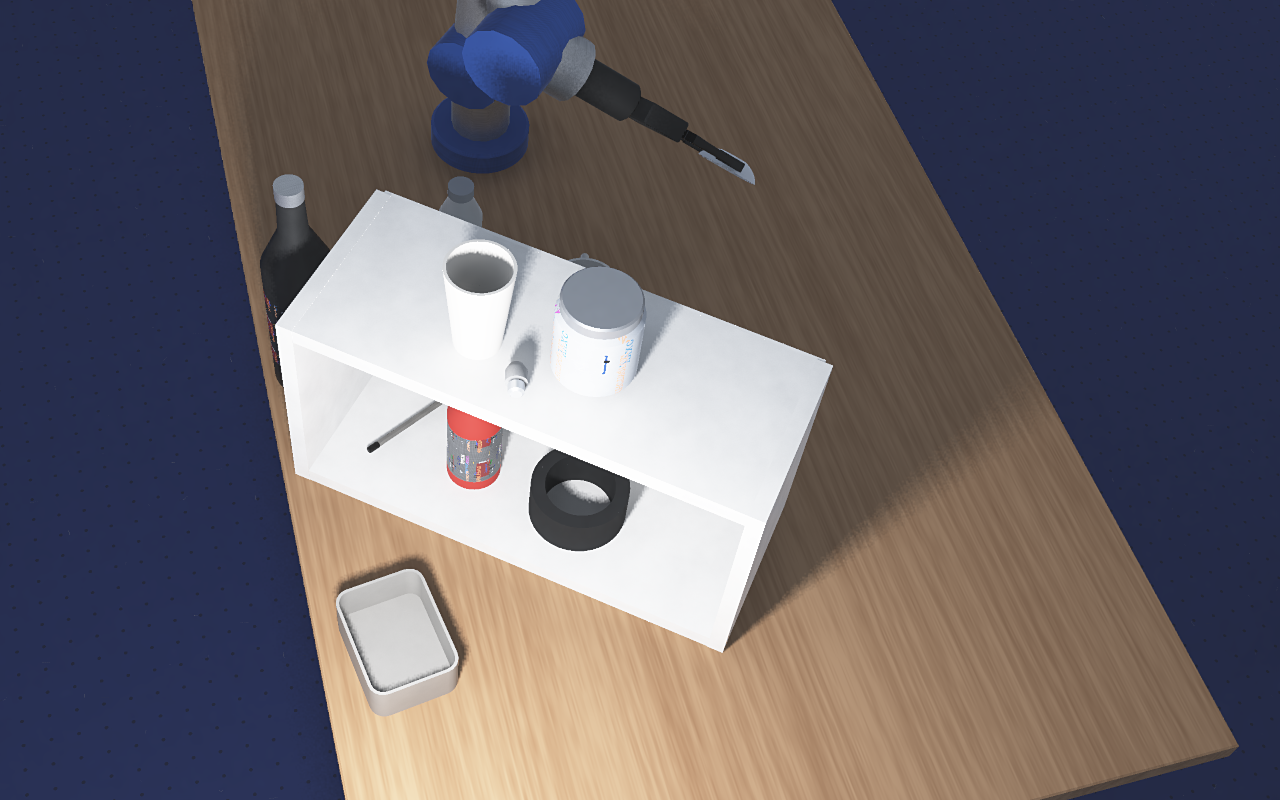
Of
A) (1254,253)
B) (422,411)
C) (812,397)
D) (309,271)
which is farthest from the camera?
(1254,253)

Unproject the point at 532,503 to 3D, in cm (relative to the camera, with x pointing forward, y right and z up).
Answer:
(159.6, -11.4, -11.0)

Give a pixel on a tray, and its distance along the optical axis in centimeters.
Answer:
(397, 642), 153.9 centimeters

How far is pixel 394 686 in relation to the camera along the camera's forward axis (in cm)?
151.1

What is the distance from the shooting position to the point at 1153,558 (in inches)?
107.82

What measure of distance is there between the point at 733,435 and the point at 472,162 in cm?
67.4

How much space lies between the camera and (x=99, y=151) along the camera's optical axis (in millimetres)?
3045

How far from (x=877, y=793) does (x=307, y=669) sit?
3.971ft

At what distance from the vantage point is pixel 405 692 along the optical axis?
146.9cm

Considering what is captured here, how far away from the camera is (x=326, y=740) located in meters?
2.366

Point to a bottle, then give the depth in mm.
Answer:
[472, 450], 1579 mm

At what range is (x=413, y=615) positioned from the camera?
155.9cm

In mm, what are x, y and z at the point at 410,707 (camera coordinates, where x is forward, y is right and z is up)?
(1502, -229, -306)

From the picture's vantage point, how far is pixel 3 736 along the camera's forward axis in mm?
2313

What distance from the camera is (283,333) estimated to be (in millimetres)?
1446

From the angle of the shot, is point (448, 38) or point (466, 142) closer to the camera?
point (448, 38)

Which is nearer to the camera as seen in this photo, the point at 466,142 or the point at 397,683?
the point at 397,683

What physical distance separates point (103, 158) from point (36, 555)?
92.0cm

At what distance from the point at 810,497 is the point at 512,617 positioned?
37.0 cm
